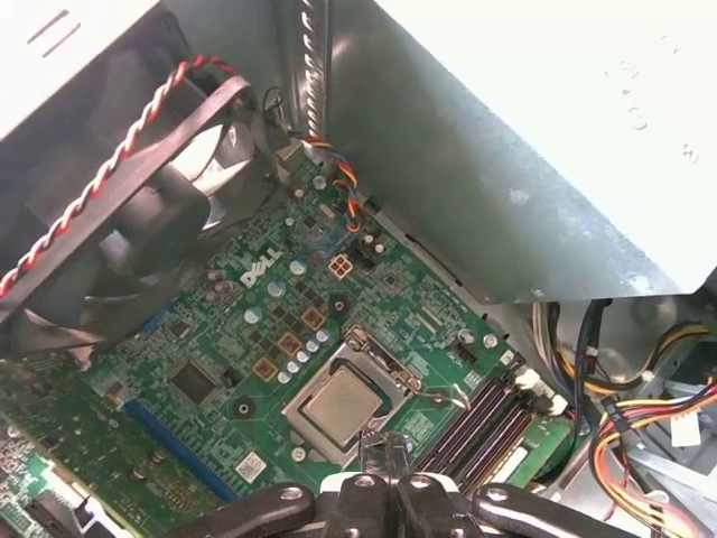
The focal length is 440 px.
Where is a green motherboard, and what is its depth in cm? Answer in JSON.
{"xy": [240, 392], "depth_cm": 23.5}
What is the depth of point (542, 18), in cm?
11.6
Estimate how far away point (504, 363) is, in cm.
24.7
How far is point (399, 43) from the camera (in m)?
0.120
